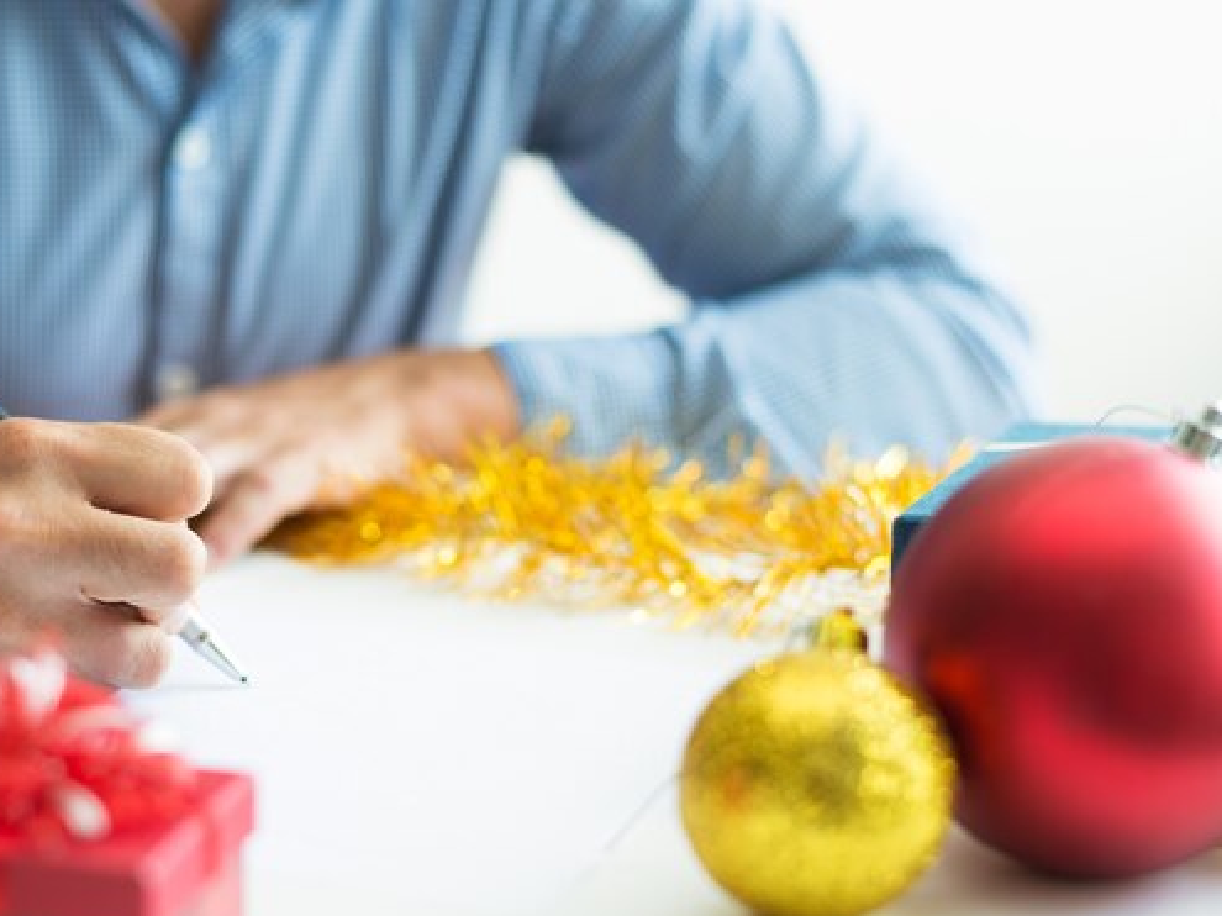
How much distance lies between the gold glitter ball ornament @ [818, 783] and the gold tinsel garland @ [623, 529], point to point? 280 millimeters
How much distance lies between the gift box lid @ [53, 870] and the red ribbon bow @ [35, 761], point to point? 21 millimeters
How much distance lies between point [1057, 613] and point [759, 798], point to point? 67 millimeters
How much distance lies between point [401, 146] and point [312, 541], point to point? 292 millimeters
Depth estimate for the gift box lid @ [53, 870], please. 510 millimeters
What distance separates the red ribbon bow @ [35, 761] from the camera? 521 millimeters
